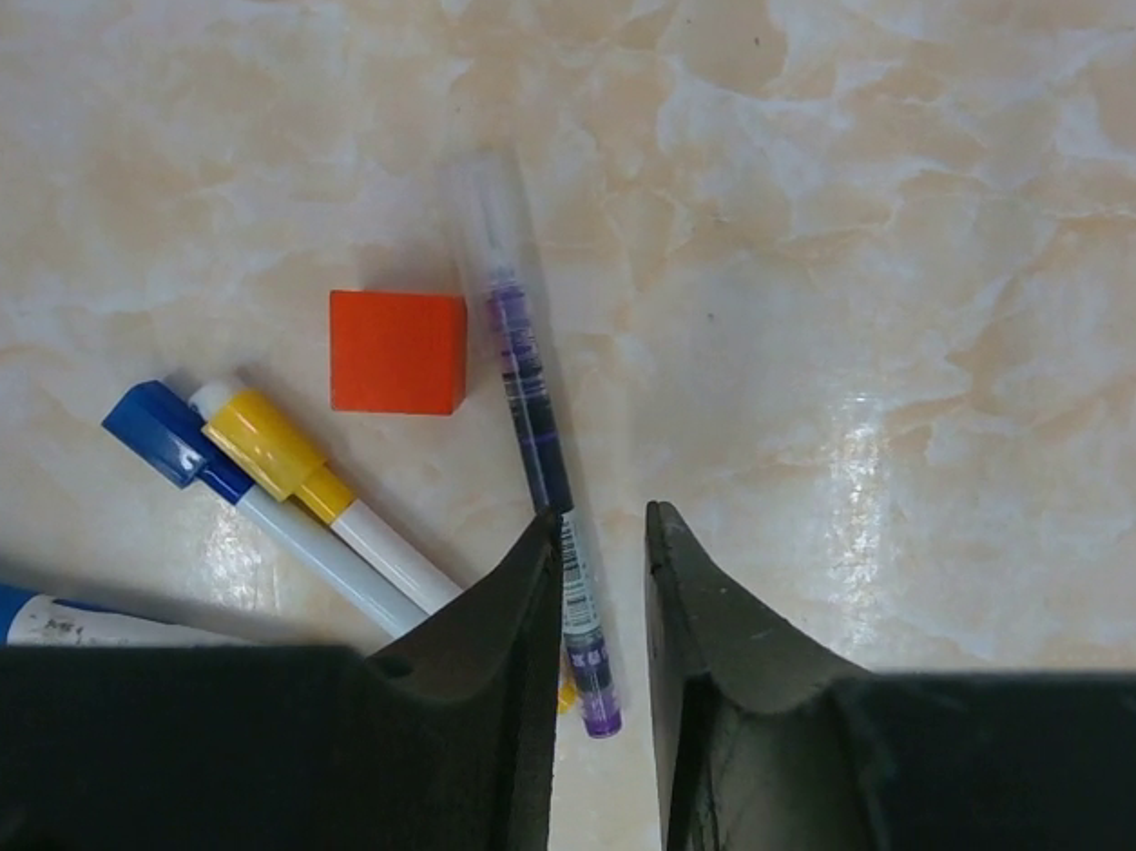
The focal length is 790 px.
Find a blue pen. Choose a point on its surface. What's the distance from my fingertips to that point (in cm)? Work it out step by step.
Where the fingertips would meet: pixel (608, 522), depth ~ 14.9 cm
Blue pen: pixel (481, 185), depth ~ 18.0 cm
Forward = object depth - fingertip depth = 18.0 - 14.9 = 3.1 cm
Right of the fingertips ~ -2.9 cm
Down from the fingertips ~ -7.3 cm
Straight-line distance = sqrt(forward**2 + right**2 + down**2) = sqrt(3.1**2 + (-2.9)**2 + (-7.3)**2) = 8.4 cm
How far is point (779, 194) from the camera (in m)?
0.184
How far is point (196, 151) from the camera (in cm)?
17.6
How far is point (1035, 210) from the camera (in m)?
0.187
